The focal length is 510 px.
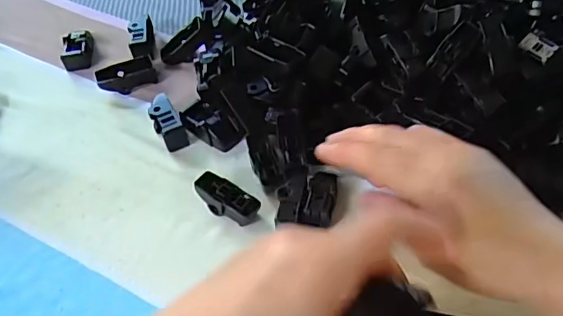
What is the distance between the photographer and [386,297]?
240 millimetres

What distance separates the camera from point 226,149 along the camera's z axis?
1.271ft

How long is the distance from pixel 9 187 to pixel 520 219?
1.140 feet

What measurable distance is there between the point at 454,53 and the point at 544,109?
0.230 ft

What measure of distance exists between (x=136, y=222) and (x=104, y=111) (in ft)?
0.416

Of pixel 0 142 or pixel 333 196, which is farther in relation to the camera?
pixel 0 142

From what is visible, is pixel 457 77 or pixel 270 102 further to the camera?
pixel 270 102

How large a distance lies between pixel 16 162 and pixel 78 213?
8.0 centimetres

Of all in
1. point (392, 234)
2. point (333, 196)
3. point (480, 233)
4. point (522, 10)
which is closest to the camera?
point (392, 234)

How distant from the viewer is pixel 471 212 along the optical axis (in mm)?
242

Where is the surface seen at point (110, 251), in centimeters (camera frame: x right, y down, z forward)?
(-11.3, 6.1, 33.4)

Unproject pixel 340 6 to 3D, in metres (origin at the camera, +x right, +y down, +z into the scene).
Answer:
(0.046, -0.119, 0.398)

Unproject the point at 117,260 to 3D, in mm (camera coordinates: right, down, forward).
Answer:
(-107, 67, 329)

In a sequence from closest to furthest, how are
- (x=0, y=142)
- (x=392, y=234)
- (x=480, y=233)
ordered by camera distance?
(x=392, y=234) → (x=480, y=233) → (x=0, y=142)

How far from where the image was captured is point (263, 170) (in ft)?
1.146

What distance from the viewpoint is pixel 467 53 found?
13.56 inches

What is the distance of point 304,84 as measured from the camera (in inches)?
14.07

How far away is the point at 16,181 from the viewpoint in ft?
1.255

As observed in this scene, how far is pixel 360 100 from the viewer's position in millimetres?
357

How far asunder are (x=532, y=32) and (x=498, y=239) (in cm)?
18.5

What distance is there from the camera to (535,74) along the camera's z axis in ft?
1.112
